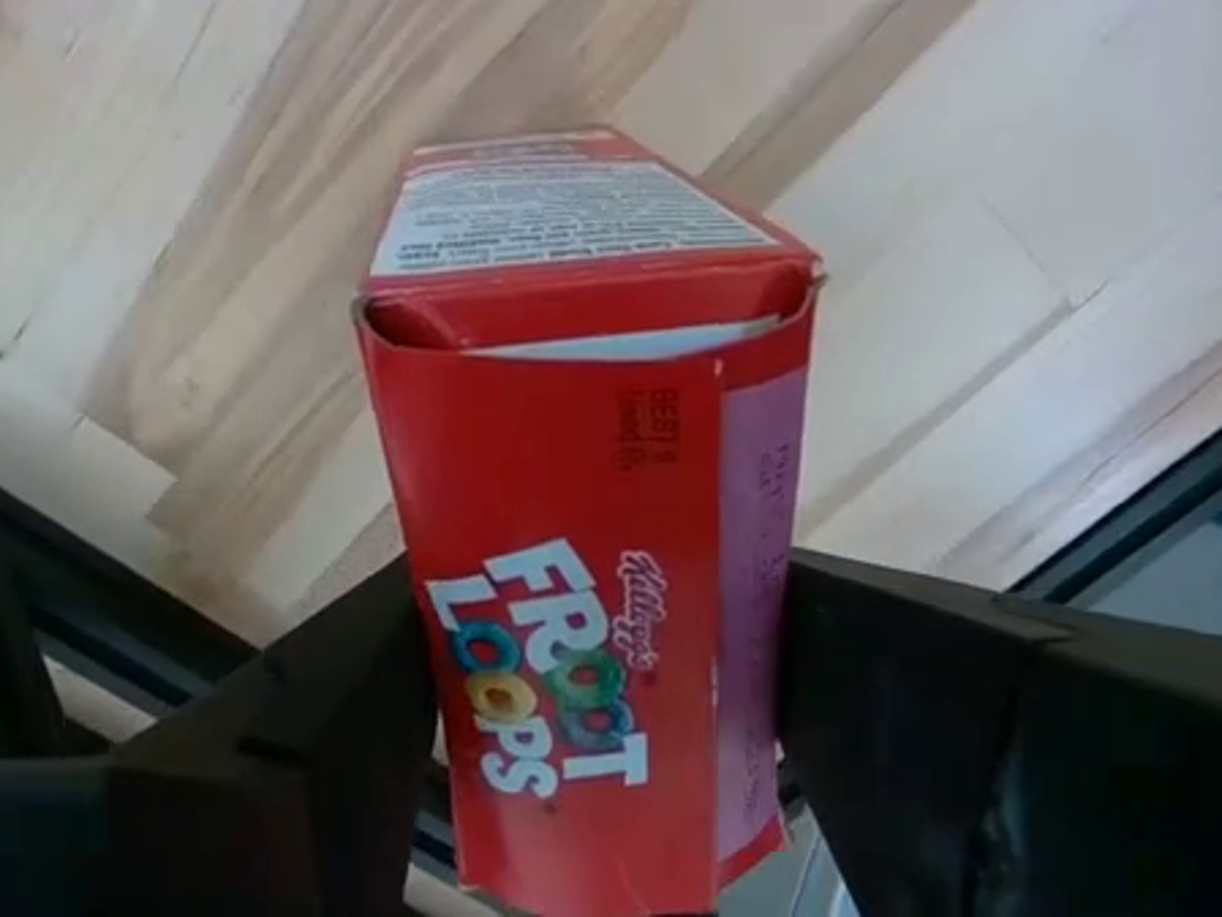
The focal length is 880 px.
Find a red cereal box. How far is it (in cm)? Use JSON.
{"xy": [589, 303], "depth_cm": 6.8}
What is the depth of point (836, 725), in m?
0.081
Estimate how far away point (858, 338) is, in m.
0.205
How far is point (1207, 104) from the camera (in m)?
0.184
